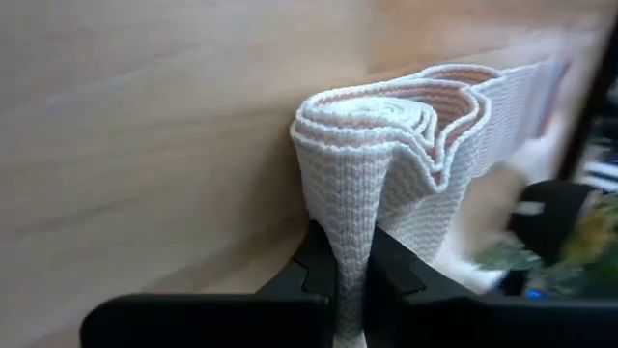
Q: From where this photo was taken, how far away is the rolled bandage at pixel (387, 155)?
[A] 8.6 centimeters
[B] 17.2 centimeters
A: [A]
Q: What distance is there between point (515, 51) and the rolled bandage at pixel (387, 155)?
[A] 3.8 centimeters
[B] 7.3 centimeters
[C] 2.0 centimeters
[D] 14.0 centimeters
A: [D]
Q: How far away does point (201, 254) sit from the point where this was shot?
[A] 16.3 centimeters
[B] 4.3 centimeters
[C] 8.4 centimeters
A: [C]
Q: Find the real distance, not the image one, between point (281, 264) and point (201, 254).
[A] 1.2 centimeters
[B] 3.1 centimeters
[C] 4.9 centimeters
[D] 1.9 centimeters
A: [B]
Q: Can you measure point (118, 42) to point (50, 168)?
[A] 0.6 centimeters
[B] 1.2 centimeters
[C] 0.3 centimeters
[D] 2.6 centimeters
A: [D]
Q: Depth estimate for point (281, 264), please.
[A] 16.1 centimeters
[B] 10.6 centimeters
[C] 7.0 centimeters
A: [B]
Q: Now determine: point (515, 51) or point (82, 300), which is farther from the camera?
[A] point (82, 300)
[B] point (515, 51)
A: [B]
Q: point (118, 42) further than 3.9 centimeters from cam
[A] Yes
[B] No
A: [A]
